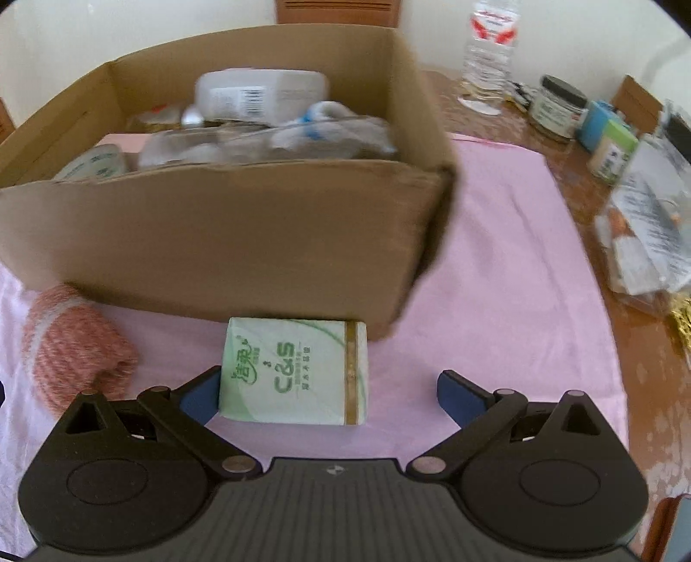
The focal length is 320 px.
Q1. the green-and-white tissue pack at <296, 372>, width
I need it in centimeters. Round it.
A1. 6 centimeters

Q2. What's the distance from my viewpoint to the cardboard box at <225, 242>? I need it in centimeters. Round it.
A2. 10 centimeters

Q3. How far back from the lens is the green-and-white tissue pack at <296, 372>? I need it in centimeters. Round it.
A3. 12 centimeters

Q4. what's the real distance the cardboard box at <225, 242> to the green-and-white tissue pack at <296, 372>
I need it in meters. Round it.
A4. 0.06 meters

